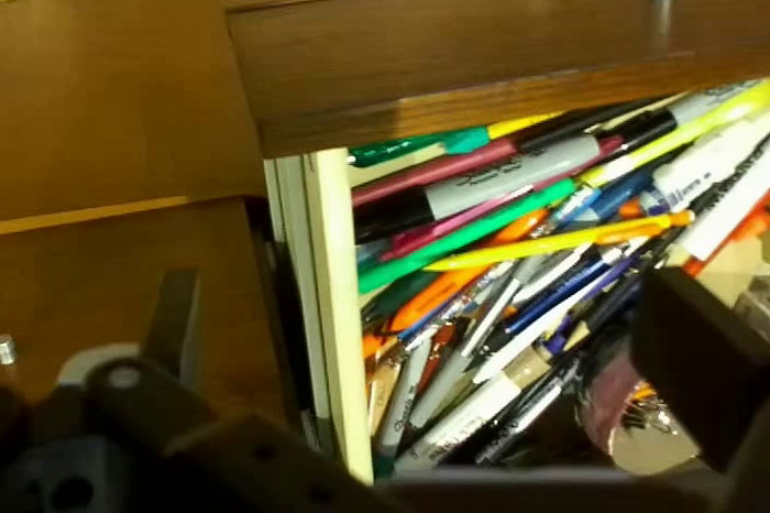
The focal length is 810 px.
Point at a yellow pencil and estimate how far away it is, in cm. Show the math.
Position in the image: (612, 233)
Opposite edges: (425, 267), (691, 218)
Size in the image = √((691 - 425)² + (267 - 218)²) = 270 px
True size ≈ 14.2 cm
Distance = focal length · true size / size in the image = 810 · 14.2 / 270 = 42.6 cm
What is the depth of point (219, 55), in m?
0.976
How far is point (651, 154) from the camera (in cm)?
41.9
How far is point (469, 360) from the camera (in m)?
0.461
